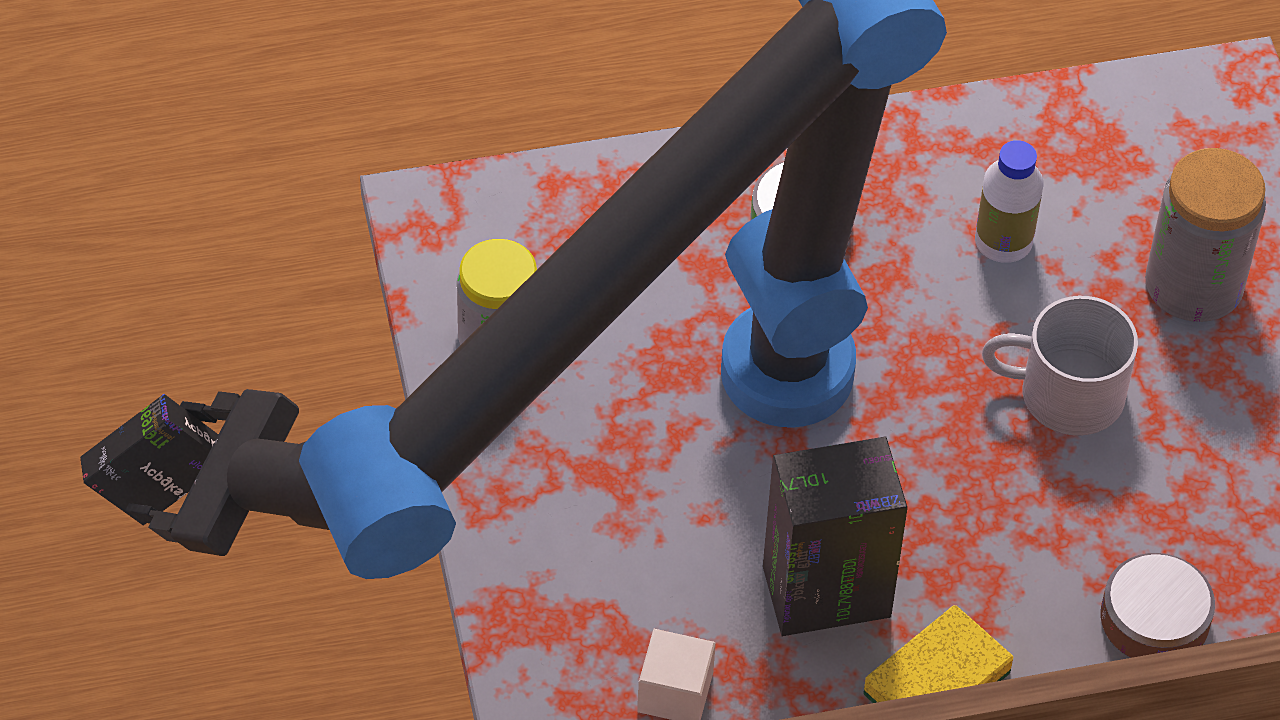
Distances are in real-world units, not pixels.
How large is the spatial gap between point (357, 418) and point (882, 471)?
43.6 cm

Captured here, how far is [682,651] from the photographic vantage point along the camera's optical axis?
2.87 meters

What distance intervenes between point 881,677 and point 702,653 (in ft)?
0.46

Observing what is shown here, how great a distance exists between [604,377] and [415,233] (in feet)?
0.70

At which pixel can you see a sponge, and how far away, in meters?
(940, 660), 2.901 meters

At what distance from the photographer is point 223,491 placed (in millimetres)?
2722

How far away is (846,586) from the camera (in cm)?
289.6

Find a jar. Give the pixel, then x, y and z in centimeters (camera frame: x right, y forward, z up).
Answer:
[1206,235], at (45.0, 302.1, 9.9)

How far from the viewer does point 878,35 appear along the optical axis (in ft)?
8.79

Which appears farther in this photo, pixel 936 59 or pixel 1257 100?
pixel 936 59

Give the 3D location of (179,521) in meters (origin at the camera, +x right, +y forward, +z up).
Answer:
(-0.331, 2.736, -0.116)

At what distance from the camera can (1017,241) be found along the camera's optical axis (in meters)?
3.13

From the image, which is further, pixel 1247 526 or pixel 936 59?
pixel 936 59

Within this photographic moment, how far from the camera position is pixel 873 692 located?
2.89 m

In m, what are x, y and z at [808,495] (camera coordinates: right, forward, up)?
(0.125, 2.824, -0.101)

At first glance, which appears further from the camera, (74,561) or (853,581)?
(74,561)

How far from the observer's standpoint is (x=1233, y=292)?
10.146 feet

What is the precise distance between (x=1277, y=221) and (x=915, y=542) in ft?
1.48

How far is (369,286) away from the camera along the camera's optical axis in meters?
4.09
